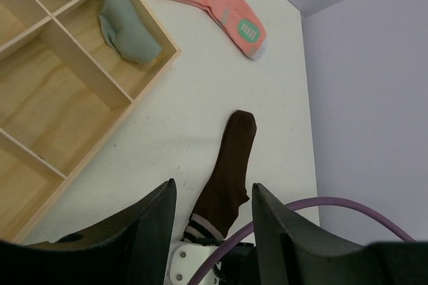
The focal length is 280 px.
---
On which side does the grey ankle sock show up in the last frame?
left
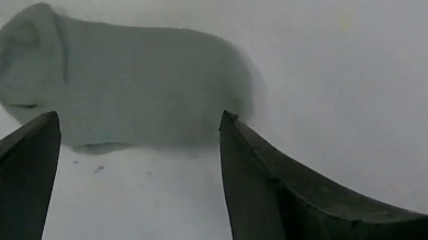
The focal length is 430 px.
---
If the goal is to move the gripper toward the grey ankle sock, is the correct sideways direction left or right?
left
